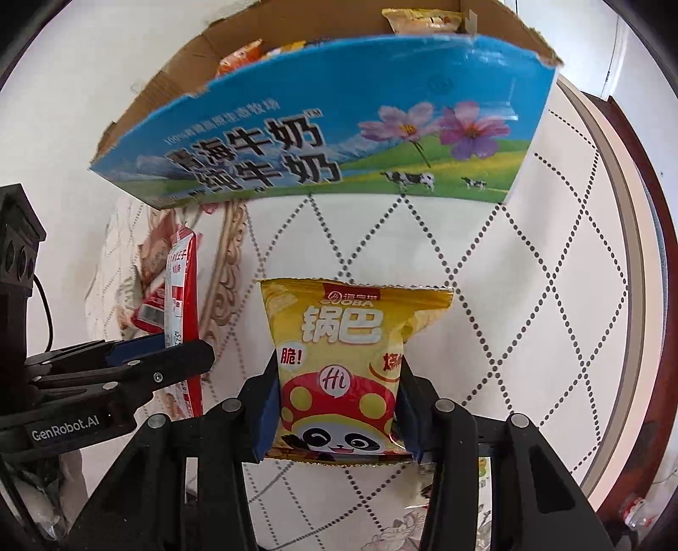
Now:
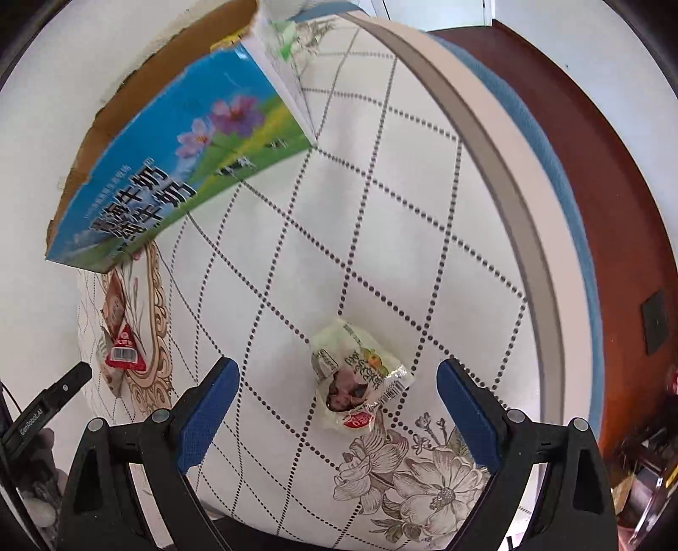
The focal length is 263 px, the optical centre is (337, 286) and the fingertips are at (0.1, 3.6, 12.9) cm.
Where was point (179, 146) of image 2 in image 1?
[373, 119]
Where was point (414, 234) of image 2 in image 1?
[560, 357]
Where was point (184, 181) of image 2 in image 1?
[338, 161]
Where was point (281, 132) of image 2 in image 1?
[492, 175]
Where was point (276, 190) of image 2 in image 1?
[446, 233]
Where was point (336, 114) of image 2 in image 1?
[531, 180]
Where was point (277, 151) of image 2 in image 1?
[468, 189]
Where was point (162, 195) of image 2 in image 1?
[295, 162]
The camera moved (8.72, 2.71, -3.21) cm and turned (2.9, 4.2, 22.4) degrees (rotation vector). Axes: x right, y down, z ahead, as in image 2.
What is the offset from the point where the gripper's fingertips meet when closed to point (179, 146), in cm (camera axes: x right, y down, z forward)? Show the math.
Match in image 1: (373, 119)
Lens distortion: too large to triangulate
Estimated depth ≈ 13.5 cm
Right of the camera ≈ -10.8 cm
Down from the camera ≈ -9.5 cm
Offset = (right, down, depth) - fingertips = (-10.8, -9.5, 13.5) - (0.1, 3.6, 12.9) = (-10.9, -13.1, 0.6) cm
Is that point where the fingertips would close? no
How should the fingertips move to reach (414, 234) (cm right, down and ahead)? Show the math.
Match in image 1: (560, 357)
Lens distortion: too large to triangulate
Estimated depth ≈ 14.7 cm
Right of the camera ≈ 4.5 cm
Down from the camera ≈ -3.1 cm
Offset = (right, down, depth) - fingertips = (4.5, -3.1, 14.7) - (0.1, 3.6, 12.9) = (4.4, -6.7, 1.8) cm
Is that point where the fingertips would close? no
